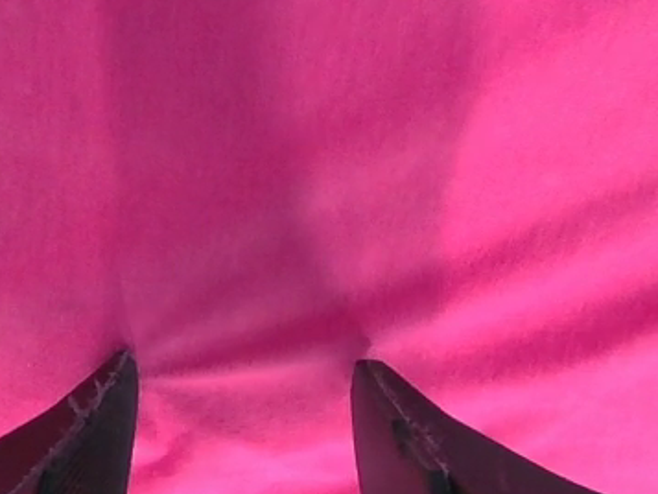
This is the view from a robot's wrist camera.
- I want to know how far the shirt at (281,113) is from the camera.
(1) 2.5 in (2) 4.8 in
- 2
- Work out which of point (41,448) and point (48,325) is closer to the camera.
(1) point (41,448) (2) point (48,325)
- 1
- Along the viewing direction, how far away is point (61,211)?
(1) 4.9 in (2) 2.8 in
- 1
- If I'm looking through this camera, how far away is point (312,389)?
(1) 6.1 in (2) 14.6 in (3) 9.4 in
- 1
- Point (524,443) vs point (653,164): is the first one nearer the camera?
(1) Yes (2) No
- 2
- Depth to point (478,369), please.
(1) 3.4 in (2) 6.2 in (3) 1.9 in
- 2
